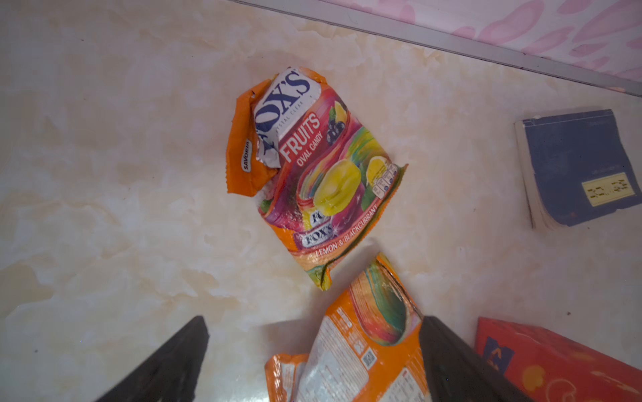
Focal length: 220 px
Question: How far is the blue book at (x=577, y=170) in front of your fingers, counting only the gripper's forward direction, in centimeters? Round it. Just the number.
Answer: 21

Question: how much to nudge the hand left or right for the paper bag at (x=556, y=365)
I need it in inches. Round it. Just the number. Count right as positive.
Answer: 8

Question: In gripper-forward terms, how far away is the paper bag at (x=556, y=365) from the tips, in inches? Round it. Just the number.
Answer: 2

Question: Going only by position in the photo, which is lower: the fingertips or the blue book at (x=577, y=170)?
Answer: the fingertips

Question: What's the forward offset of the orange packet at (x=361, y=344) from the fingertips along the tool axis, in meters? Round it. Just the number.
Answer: 0.05

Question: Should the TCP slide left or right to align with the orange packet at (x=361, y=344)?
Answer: right

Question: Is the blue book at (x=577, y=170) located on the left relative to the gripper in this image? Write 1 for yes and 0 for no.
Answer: 0

